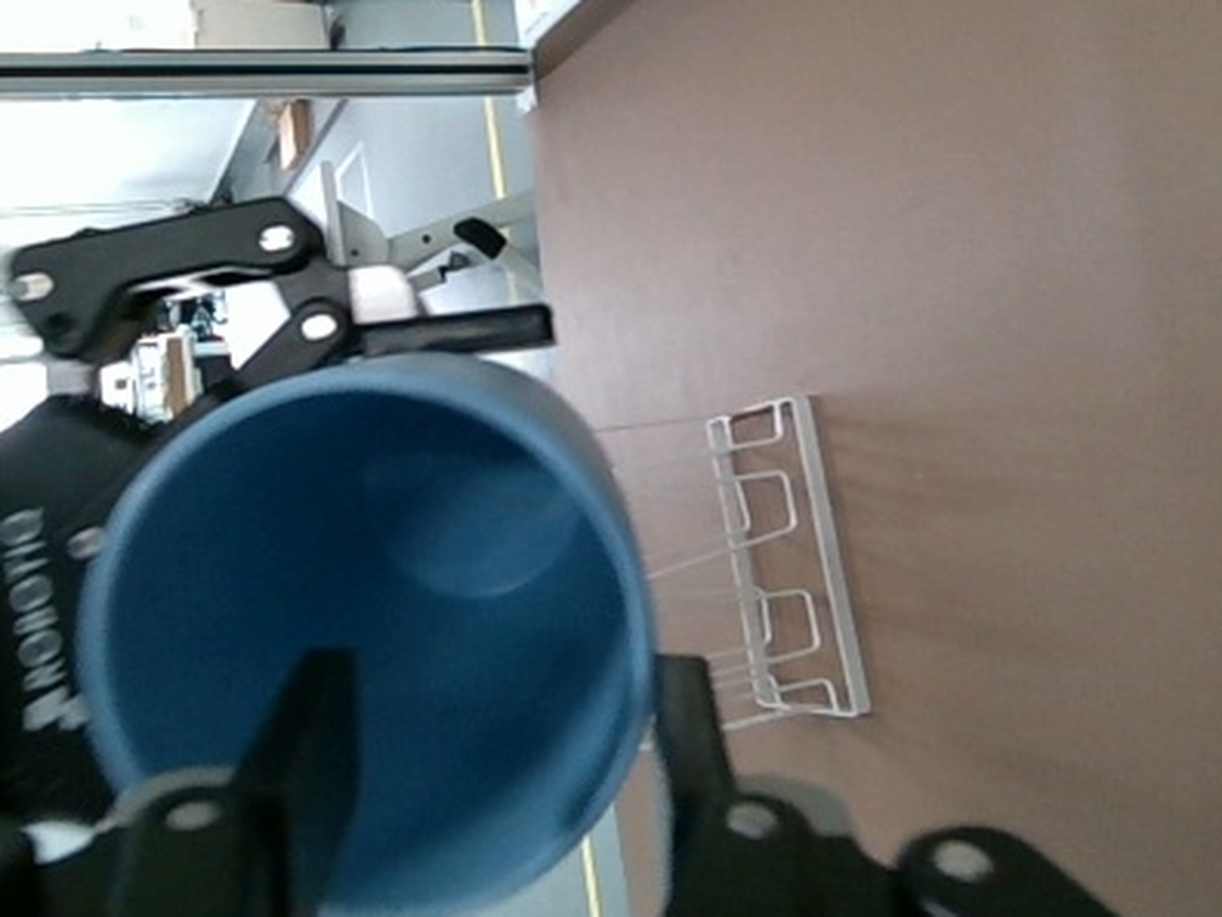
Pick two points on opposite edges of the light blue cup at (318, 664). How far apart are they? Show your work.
True span ≈ 7.3 cm
Endpoints: (94, 724), (644, 579)
Apparent span = √((644 − 94)² + (724 − 579)²) = 569 px
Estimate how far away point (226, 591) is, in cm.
18.0
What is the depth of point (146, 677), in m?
0.16
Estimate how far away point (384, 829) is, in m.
0.17
